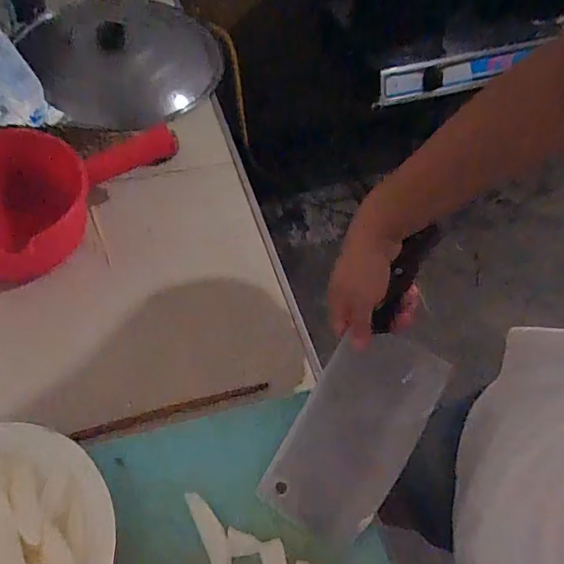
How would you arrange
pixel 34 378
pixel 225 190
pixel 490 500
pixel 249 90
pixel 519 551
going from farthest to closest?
pixel 249 90
pixel 225 190
pixel 34 378
pixel 490 500
pixel 519 551

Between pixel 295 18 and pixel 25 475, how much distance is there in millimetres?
1158

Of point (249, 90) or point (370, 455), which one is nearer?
point (370, 455)

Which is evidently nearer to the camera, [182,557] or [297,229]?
[182,557]

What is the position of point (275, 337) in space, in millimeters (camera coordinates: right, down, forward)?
(-8, 64, 580)

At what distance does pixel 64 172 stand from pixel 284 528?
0.436 metres

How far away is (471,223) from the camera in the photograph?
1.480 feet

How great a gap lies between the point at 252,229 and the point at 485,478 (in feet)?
1.169

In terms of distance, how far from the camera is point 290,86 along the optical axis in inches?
51.25

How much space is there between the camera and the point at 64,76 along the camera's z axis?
2.821 feet

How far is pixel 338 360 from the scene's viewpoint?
18.26 inches

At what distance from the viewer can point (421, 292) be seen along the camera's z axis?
1.533 ft

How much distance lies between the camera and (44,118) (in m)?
0.655

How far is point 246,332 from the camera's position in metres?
0.581

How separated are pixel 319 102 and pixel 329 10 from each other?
22.7 cm

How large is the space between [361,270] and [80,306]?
0.315 metres

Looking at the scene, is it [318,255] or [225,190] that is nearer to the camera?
[225,190]

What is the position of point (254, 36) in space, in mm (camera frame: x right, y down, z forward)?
(-67, -585, 1183)

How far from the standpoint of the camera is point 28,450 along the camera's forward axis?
0.411 meters

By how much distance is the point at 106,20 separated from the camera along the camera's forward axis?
777 mm

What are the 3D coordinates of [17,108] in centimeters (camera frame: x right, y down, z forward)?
(-34.7, -22.7, 63.5)

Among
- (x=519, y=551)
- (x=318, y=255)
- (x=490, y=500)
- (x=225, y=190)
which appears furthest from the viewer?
(x=318, y=255)

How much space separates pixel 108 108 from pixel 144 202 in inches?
15.60
